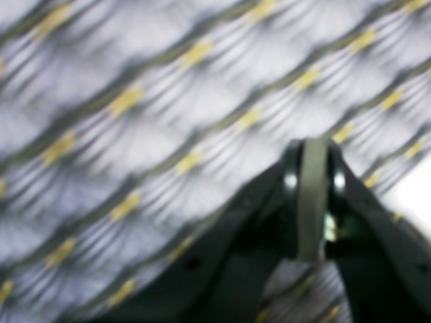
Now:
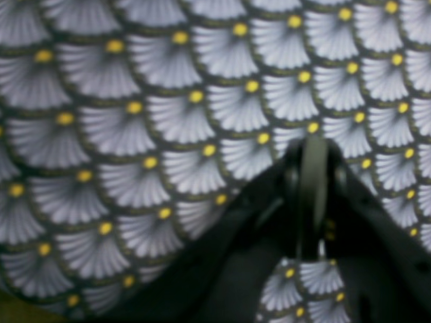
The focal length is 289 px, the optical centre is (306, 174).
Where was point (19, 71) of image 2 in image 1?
out of view
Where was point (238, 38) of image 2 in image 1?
out of view
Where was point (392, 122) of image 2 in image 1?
out of view
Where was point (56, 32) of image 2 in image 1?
out of view
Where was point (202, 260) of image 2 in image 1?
on the gripper
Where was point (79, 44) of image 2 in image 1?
out of view
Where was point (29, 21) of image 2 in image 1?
out of view
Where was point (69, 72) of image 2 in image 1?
out of view
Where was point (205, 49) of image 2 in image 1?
out of view
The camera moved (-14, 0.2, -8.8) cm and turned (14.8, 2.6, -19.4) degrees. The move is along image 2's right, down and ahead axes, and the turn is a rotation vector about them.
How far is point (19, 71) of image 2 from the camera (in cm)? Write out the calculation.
Same point in image 1: out of view, so can't triangulate
Estimated depth ≈ 12.7 cm
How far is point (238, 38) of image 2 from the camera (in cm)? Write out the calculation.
Same point in image 1: out of view, so can't triangulate
Estimated depth ≈ 14.8 cm
